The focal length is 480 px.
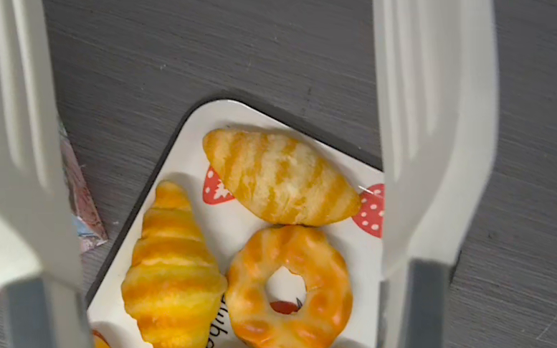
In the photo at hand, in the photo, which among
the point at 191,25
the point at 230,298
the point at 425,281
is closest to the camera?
the point at 425,281

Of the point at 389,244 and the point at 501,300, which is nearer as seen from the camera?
the point at 389,244

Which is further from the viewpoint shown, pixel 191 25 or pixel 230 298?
pixel 191 25

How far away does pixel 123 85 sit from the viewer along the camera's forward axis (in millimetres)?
462

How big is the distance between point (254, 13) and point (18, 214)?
0.460 metres

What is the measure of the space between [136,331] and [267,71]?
0.257 meters

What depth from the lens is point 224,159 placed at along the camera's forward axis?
0.410m

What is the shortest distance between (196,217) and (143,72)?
14.5 cm

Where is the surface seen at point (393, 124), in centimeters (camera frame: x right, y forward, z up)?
(1.8, 8.0, 0.7)

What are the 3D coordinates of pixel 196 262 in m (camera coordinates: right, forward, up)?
(-0.065, 0.367, -0.066)

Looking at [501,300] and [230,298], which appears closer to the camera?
[230,298]

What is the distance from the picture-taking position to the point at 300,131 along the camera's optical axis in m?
0.460

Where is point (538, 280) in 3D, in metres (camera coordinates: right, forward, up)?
(0.227, 0.430, -0.090)

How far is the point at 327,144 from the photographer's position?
45.8 centimetres

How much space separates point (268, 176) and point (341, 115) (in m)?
0.115

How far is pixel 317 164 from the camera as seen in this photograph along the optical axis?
1.331ft

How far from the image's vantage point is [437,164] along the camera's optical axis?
66mm

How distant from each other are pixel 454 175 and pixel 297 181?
0.332 m

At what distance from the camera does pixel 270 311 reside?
38.0 centimetres

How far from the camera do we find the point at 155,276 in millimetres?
356

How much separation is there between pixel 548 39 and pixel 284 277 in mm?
349

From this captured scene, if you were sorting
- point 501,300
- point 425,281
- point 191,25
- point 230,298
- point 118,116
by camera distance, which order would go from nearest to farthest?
point 425,281, point 230,298, point 501,300, point 118,116, point 191,25

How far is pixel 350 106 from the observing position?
18.66 inches
